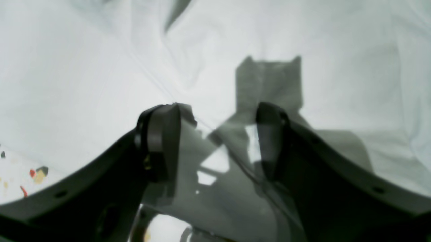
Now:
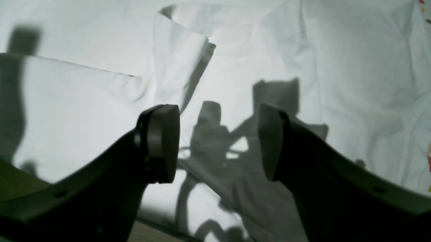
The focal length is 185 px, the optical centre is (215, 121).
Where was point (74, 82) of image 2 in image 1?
out of view
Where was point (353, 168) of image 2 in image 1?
on the gripper
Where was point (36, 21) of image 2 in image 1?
out of view
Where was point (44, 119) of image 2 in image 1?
out of view
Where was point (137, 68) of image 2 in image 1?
hidden
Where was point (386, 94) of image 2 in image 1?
out of view
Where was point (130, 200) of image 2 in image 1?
on the gripper
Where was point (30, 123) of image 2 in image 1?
out of view
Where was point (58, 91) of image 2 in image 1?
out of view
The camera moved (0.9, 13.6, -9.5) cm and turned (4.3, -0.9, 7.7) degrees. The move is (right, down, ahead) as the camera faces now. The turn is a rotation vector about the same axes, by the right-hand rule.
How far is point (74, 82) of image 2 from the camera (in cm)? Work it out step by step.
In image 1: out of view, so can't triangulate
Depth ~ 22.8 cm
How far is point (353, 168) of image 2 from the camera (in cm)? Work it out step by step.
In image 1: it moves with the camera, so can't triangulate
Depth ~ 6.0 cm
